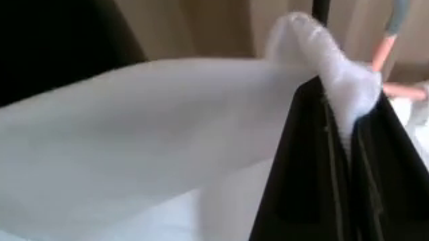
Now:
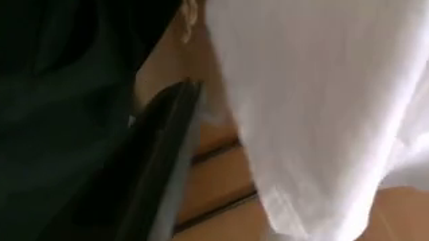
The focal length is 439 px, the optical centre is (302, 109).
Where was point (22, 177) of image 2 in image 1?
out of view
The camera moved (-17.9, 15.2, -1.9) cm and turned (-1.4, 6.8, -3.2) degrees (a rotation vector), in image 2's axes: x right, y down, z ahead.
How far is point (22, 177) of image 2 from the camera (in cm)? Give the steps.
Match in image 1: out of view, so can't triangulate
Depth by eye ~ 35.2 cm
